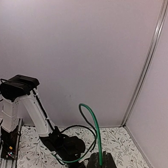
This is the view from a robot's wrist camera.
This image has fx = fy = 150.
> the floral table at pixel (x=133, y=153) further than 200 centimeters from cam
(Y/N)
N
> The metal corner post at pixel (x=147, y=63) and the floral table at pixel (x=133, y=153): distance?
approximately 57.0 centimeters
> How far does the camera sit from the spot at pixel (x=107, y=74)?
approximately 85.7 centimeters
